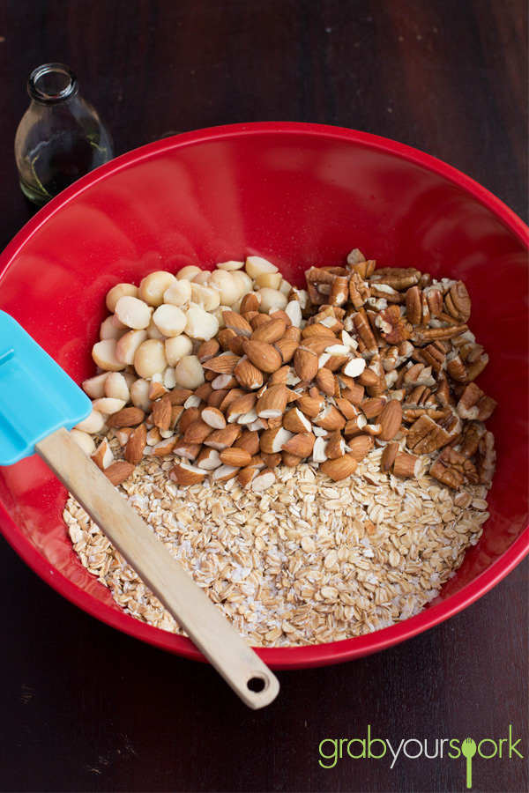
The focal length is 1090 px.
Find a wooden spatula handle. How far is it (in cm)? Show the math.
Position in the image: (160, 572)
Edge pixels: (48, 437), (271, 701)
Size in the image = sqrt((271 - 48)**2 + (701 - 437)**2) = 346 px
Real size ~ 18.2 cm
Depth = focal length * real size / size in the image = 1090 * 18.2 / 346 = 57.3 cm
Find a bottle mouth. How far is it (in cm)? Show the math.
Position in the image: (52, 84)
Edge pixels: (27, 86), (76, 81)
Size in the image = sqrt((76 - 27)**2 + (86 - 81)**2) = 49 px
Real size ~ 3.2 cm
Depth = focal length * real size / size in the image = 1090 * 3.2 / 49 = 71.2 cm
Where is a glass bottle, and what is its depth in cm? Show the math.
Position in the image: (57, 134)
Edge pixels: (52, 197), (63, 65)
Size in the image = sqrt((63 - 52)**2 + (197 - 65)**2) = 132 px
Real size ~ 9.0 cm
Depth = focal length * real size / size in the image = 1090 * 9.0 / 132 = 74.3 cm
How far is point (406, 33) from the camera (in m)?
0.871
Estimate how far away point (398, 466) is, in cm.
67.8
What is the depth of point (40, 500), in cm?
66.4
